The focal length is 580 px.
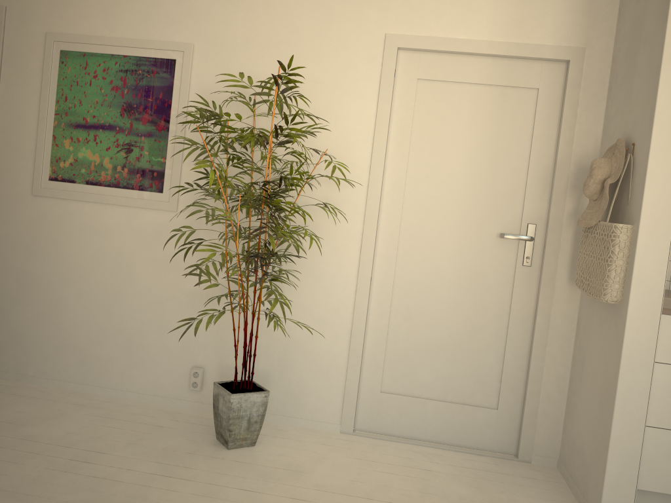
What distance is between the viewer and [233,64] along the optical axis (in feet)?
9.83

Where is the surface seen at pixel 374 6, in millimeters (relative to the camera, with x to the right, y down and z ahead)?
(194, -1199, 2897)

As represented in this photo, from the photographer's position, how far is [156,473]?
2.32 metres

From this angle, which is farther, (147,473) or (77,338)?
(77,338)

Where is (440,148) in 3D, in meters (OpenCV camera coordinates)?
(0.53, -0.50, 2.91)

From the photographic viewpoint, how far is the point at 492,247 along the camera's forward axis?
2.90 m

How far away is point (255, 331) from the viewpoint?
3028 mm

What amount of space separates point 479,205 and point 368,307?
0.76 meters

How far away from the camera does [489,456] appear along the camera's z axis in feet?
9.47

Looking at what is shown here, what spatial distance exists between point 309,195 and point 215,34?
0.97m

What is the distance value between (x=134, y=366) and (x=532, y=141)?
7.77 ft

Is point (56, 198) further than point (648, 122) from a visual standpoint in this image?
Yes

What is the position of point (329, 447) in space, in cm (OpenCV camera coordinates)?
(-3, 96, 278)

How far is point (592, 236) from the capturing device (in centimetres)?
250

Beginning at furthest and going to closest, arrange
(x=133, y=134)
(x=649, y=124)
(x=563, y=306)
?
(x=133, y=134) > (x=563, y=306) > (x=649, y=124)

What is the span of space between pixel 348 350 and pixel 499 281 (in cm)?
83

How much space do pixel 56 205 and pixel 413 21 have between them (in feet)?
6.94

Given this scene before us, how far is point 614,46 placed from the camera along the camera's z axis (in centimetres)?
274

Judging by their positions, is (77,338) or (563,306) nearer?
(563,306)

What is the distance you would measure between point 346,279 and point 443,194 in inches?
25.5

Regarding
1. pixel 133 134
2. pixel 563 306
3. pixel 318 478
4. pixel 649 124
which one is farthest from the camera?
pixel 133 134

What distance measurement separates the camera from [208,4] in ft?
9.85

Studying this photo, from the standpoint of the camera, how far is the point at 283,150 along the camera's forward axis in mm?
2978
